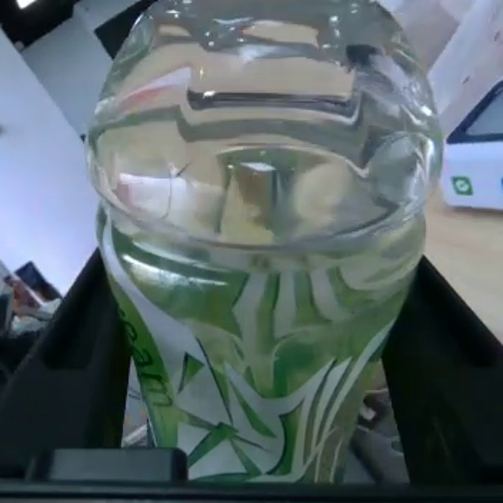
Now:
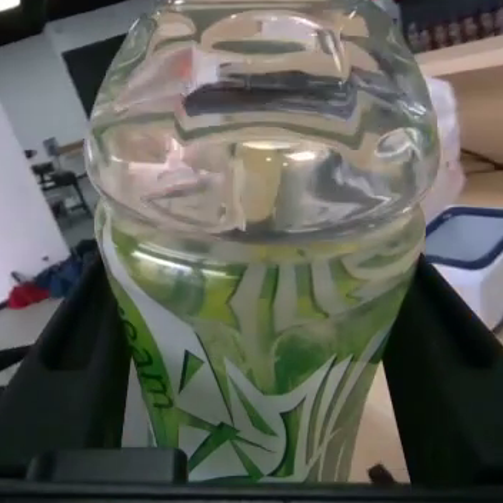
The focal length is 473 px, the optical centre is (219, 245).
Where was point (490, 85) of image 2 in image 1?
out of view
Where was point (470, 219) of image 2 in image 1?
out of view
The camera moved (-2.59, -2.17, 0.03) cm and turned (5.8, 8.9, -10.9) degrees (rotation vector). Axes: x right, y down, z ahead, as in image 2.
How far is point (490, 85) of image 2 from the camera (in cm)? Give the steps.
Same point in image 1: out of view, so can't triangulate
Depth ≈ 73.6 cm
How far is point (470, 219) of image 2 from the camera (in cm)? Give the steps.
Same point in image 1: out of view, so can't triangulate
Depth ≈ 44.1 cm
